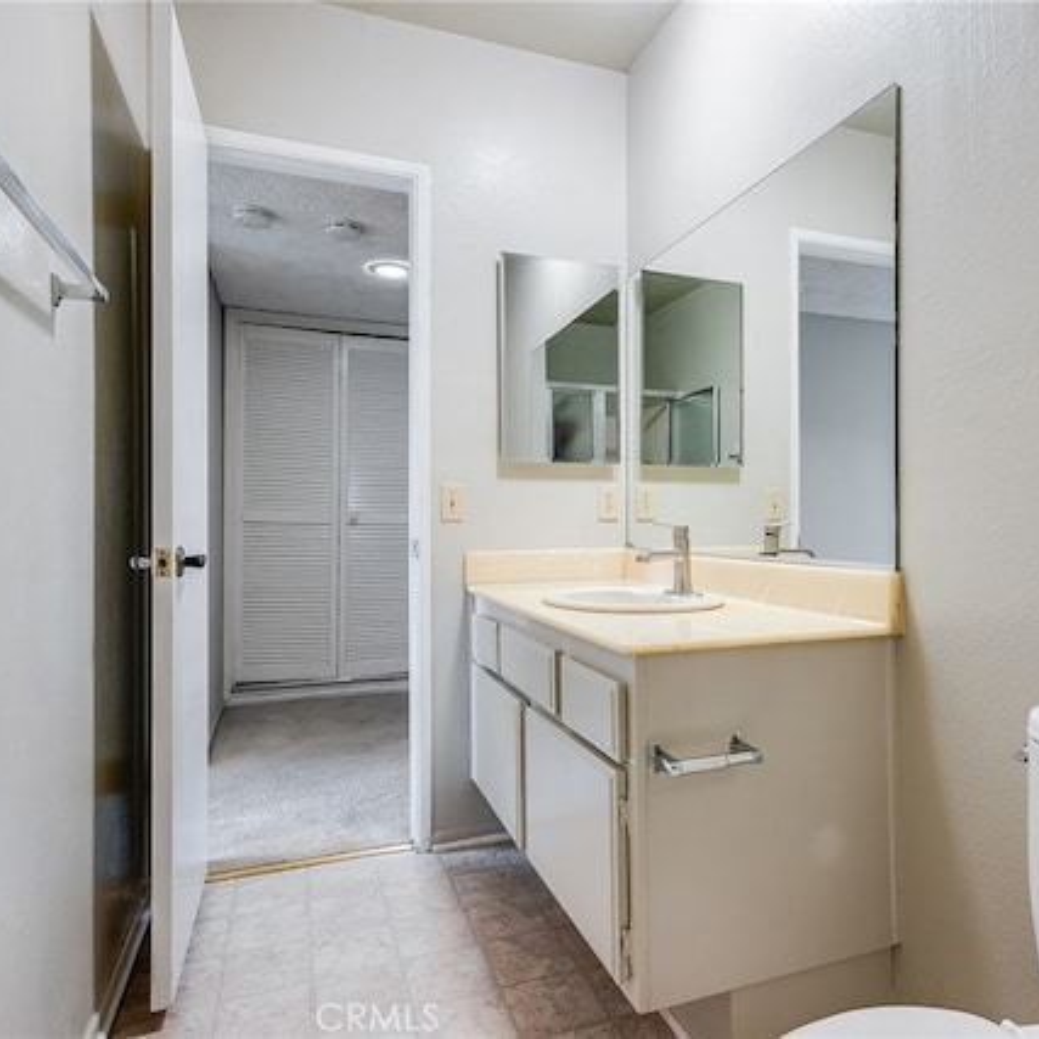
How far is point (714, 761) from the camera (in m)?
1.19
